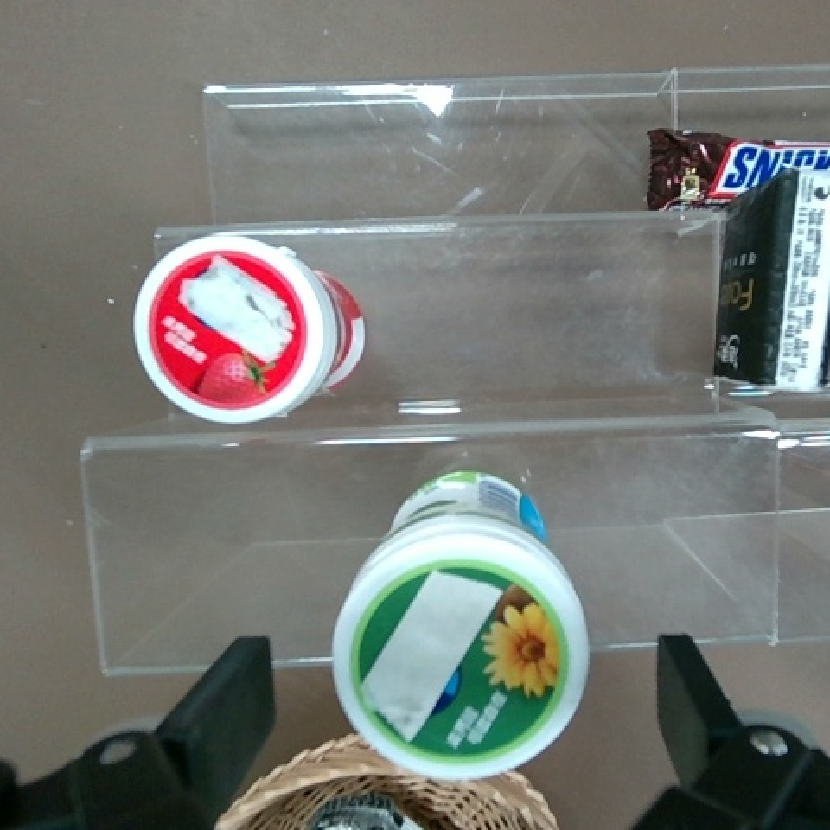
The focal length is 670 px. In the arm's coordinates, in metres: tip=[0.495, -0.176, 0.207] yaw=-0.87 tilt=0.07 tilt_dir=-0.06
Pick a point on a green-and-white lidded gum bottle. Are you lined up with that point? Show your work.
Green-and-white lidded gum bottle: pixel (459, 647)
Where the gripper would land: (467, 644)
Error right in the image ≈ -0.001 m
Error up in the image ≈ 0.005 m
Image right, in the arm's axes = (cos(yaw), sin(yaw)) = (cos(-0.87), sin(-0.87)) = (0.645, -0.764)
Image up, in the arm's axes = (-sin(yaw), cos(yaw)) = (0.764, 0.645)
Move = error right × image right + error up × image up = -0.001 × (0.645, -0.764) + 0.005 × (0.764, 0.645) = (0.003, 0.004) m
New position = tip + move = (0.495, -0.176) + (0.003, 0.004) = (0.498, -0.172) m
Distance to move = √(0.003² + 0.004²) = 0.005 m
Lined up (within 0.02 m)? 0.005 < 0.02, so yes
